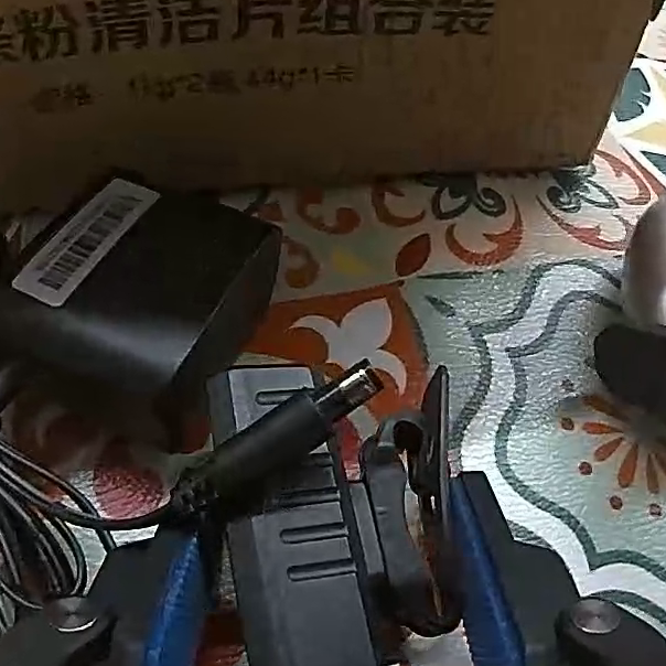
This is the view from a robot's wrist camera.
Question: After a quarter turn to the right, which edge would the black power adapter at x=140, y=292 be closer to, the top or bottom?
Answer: Top.

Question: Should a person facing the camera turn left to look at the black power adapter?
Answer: No.

